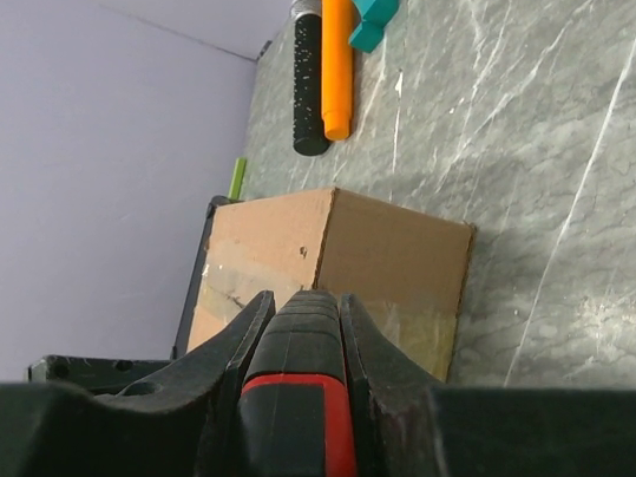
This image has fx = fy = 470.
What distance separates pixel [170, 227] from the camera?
~83.7 cm
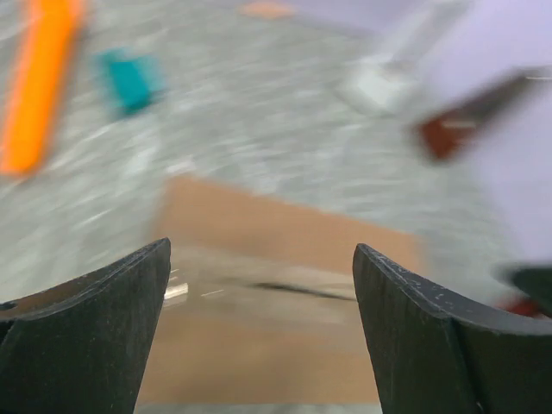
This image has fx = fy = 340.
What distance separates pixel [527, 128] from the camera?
~63.2 cm
